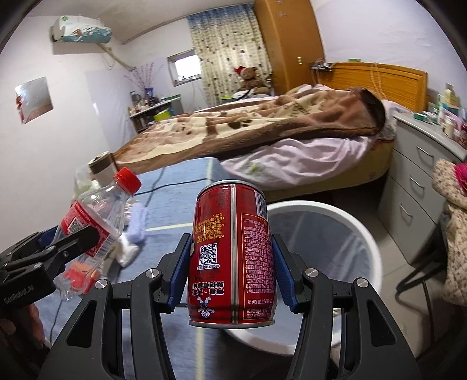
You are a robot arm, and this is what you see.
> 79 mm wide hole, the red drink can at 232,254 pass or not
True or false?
True
